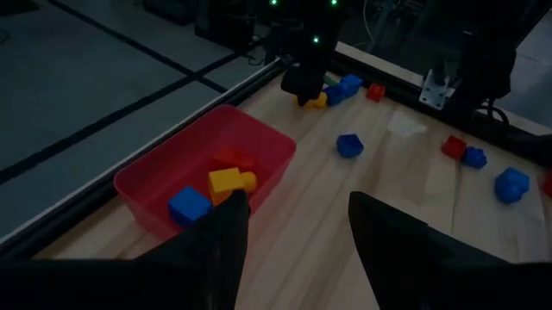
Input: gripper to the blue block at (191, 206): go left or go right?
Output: left
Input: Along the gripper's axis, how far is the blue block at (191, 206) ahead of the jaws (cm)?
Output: around 17.6 cm
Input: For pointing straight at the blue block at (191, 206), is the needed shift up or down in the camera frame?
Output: down
